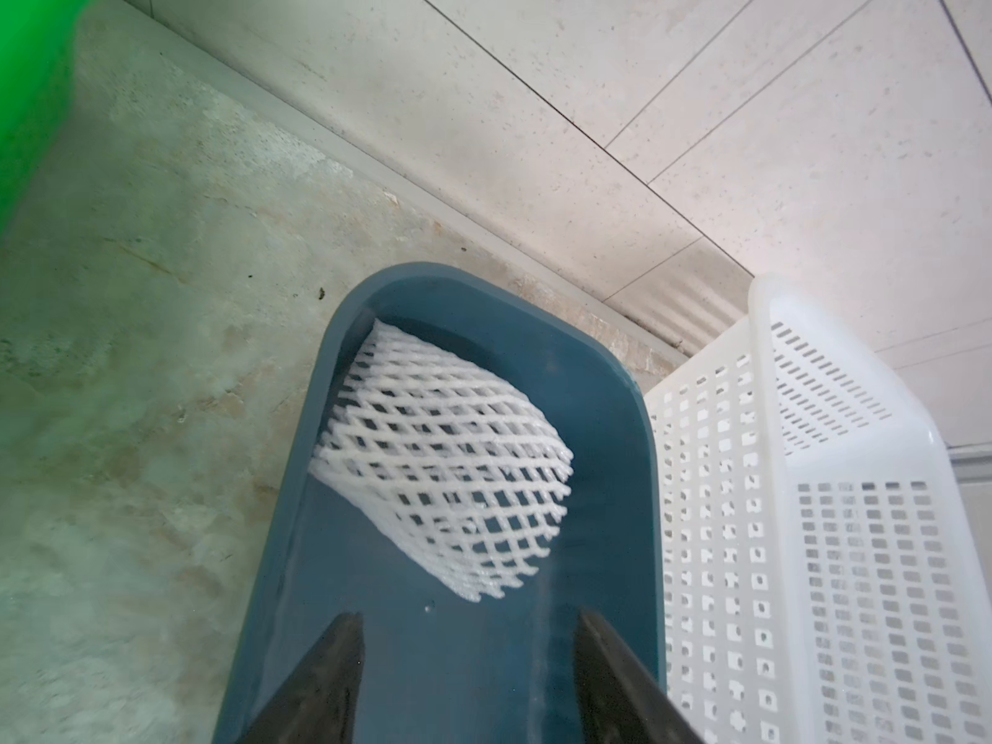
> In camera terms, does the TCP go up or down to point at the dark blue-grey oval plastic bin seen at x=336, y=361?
up
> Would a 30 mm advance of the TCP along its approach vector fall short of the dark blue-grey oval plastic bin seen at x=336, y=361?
Yep.
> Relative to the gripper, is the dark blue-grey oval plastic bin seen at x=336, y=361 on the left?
Yep.
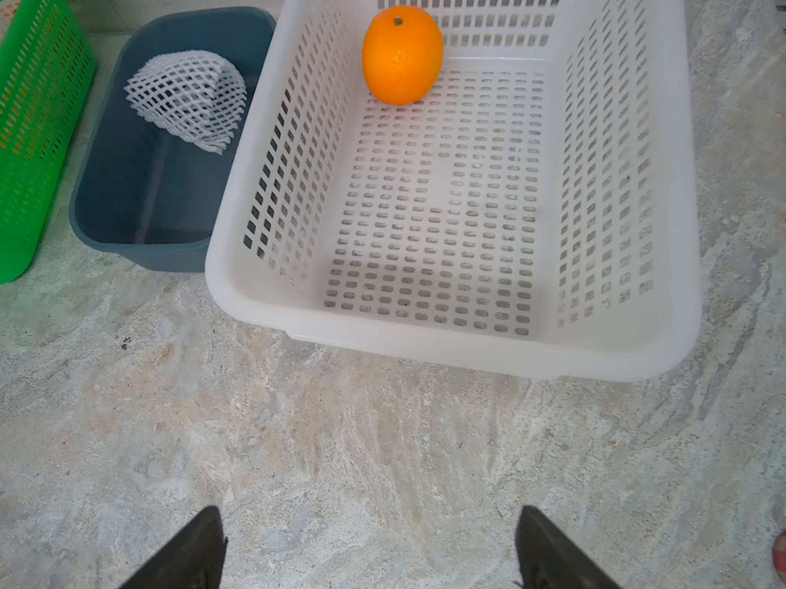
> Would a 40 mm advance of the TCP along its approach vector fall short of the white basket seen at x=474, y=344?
Yep.
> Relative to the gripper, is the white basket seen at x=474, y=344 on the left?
Nope.
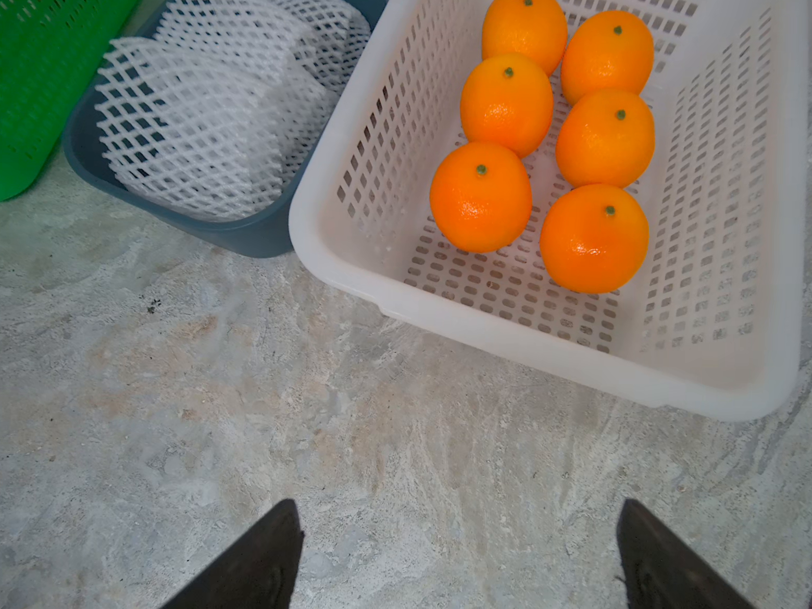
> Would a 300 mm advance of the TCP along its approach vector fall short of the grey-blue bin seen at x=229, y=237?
Nope.
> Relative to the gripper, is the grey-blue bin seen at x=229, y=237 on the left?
Yep.
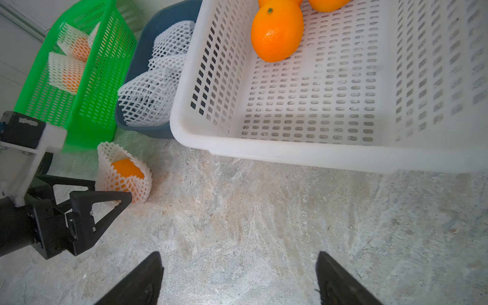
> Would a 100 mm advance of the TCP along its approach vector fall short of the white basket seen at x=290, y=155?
Nope.
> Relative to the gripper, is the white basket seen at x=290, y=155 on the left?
Nope.
